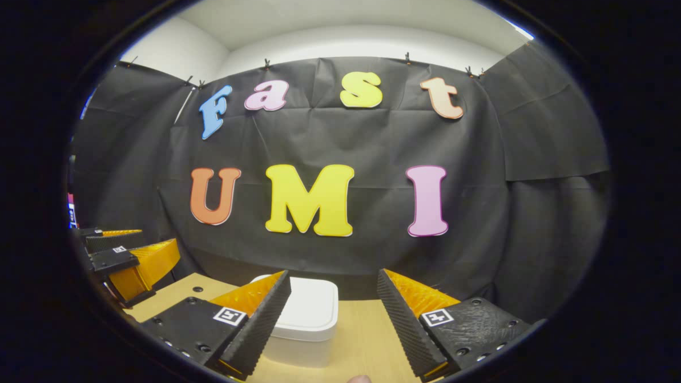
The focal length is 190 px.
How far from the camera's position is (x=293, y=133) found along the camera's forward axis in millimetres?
732

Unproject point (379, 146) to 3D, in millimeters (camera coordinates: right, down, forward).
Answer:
(154, -203, 696)

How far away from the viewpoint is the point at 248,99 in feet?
2.462

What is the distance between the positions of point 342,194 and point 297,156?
255 mm

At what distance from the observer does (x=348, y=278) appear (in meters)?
0.644

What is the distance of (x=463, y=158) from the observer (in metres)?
0.614

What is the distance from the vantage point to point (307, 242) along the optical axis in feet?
2.200

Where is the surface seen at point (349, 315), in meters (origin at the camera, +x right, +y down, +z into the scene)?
(0.039, 0.546, 0.554)

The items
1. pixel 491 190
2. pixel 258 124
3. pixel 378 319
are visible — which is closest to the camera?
pixel 378 319

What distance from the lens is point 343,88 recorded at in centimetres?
73.0

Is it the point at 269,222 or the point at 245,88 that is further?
the point at 245,88

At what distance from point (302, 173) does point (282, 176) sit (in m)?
0.081

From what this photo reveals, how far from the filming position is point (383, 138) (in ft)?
2.283

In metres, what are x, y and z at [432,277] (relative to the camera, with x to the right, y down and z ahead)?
(0.398, 0.417, 0.629)

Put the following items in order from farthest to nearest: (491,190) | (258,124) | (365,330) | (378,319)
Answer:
(258,124)
(491,190)
(378,319)
(365,330)

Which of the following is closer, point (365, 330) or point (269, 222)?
point (365, 330)

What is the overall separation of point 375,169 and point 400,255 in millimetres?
386

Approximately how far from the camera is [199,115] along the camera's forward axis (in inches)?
29.97

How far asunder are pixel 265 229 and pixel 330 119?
1.947ft

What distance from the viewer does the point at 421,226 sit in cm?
62.3

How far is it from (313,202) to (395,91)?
680mm

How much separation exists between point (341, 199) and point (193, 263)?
0.896 metres
